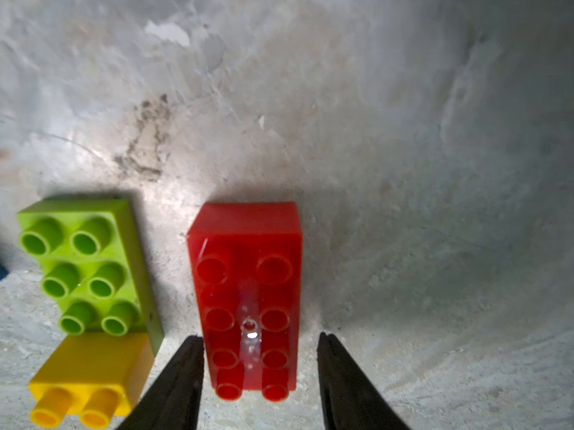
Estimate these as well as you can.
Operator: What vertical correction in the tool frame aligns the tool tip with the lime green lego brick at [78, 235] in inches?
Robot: Up by 1.9 inches
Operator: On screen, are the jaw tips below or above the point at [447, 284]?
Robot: Below
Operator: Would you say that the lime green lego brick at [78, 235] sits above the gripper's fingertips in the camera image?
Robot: Yes
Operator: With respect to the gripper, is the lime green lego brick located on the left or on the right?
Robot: Left
